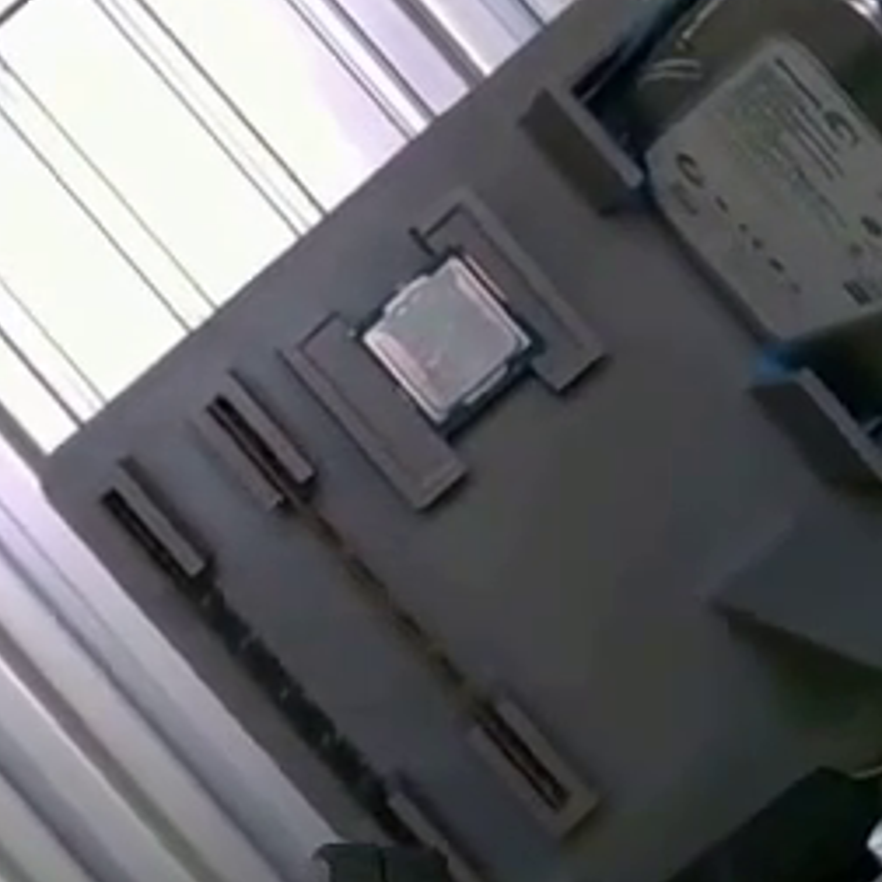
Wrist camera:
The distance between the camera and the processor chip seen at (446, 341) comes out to 35cm.
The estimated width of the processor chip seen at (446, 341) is 3cm.
